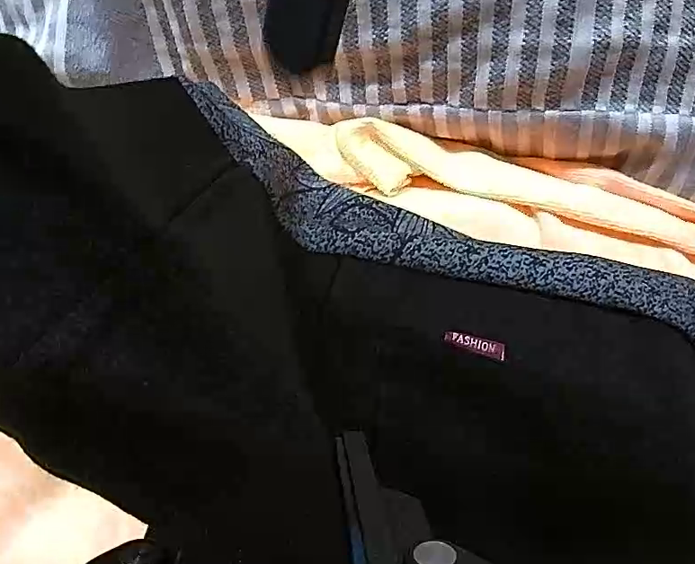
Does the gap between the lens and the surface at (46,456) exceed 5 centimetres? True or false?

true

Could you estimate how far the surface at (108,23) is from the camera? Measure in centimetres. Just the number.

24.6

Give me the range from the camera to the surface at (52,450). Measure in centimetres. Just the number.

7.7

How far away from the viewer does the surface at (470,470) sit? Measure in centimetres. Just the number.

16.0

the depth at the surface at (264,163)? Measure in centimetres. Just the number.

19.6

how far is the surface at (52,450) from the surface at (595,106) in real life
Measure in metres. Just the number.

0.242

